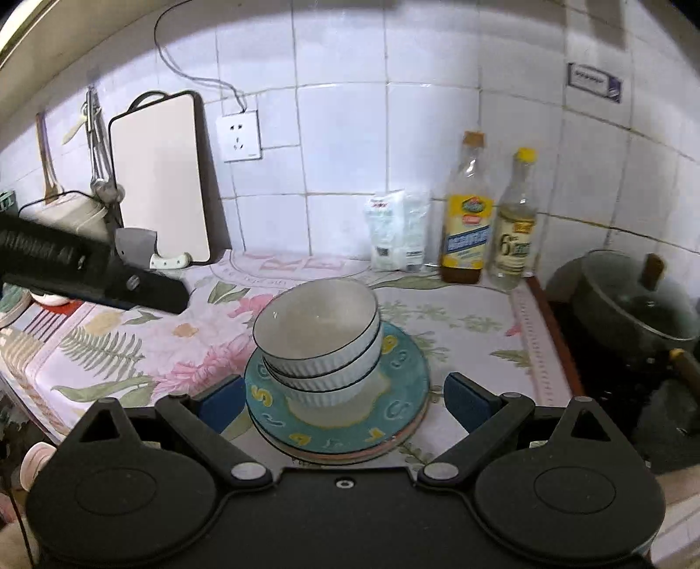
In this picture, how far from the camera is point (436,427) in cm? No need to be exact. Number only. Answer: 33
how far away is point (389,380) from the camera in this shot
Report lengths in cm. No need to be exact. Number only. Answer: 36
Kindly provide the distance between point (163,55) and point (372,463). Report lengths in cm. No need to be exact. Number only. Answer: 78
What's the depth to point (384,463) in cm? No need to be exact. Number only. Answer: 30
How far does the camera sit from point (343,321) in cm? No need to be exact. Number only. Answer: 30
How far is point (372,463) from me, looking through this camera in cm? No need to be exact. Number only. Answer: 30
Depth estimate for point (163,55), please. Report lengths in cm. No need to be exact. Number only. Answer: 43
